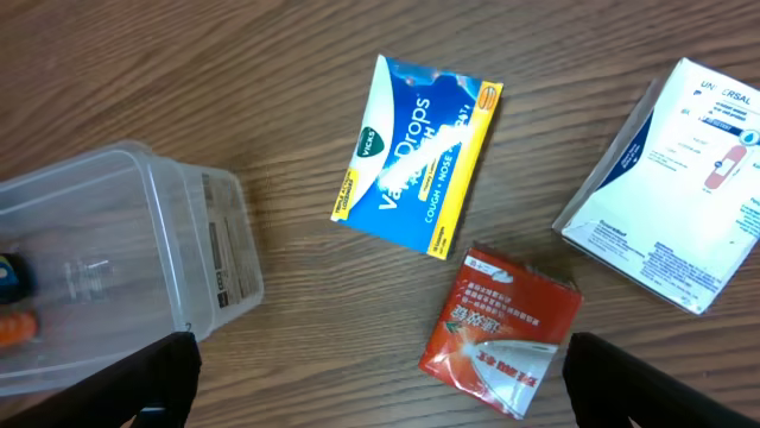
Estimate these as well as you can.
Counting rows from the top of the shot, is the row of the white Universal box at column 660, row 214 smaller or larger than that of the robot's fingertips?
smaller
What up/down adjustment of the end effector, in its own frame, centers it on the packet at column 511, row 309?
down 7.7 cm
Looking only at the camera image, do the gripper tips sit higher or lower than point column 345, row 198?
lower
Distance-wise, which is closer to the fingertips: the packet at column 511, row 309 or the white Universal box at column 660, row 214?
packet
